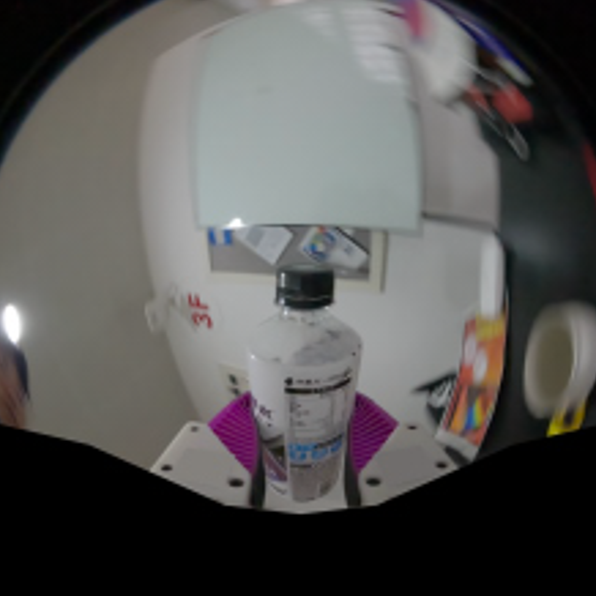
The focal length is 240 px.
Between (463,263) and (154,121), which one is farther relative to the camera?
(154,121)

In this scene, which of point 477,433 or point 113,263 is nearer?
point 477,433

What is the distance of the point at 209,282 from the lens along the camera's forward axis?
148.9cm

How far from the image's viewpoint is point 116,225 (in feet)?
4.17

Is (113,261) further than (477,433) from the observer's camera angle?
Yes

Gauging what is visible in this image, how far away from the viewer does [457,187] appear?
0.83 m

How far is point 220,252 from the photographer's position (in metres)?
1.36

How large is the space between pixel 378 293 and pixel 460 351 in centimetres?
63.7

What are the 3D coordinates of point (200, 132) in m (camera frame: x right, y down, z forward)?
(-0.426, -0.719, 0.787)

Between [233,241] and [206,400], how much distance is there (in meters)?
1.61

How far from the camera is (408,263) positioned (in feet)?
3.53

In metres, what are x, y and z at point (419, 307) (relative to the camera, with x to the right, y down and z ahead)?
(0.636, 0.050, 1.139)

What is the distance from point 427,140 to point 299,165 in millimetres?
663

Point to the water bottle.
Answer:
(304, 375)

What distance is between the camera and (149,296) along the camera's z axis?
1684mm

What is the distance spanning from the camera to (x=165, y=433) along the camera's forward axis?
179.3 centimetres

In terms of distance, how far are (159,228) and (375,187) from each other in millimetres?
1482

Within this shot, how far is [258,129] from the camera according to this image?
27.25 inches
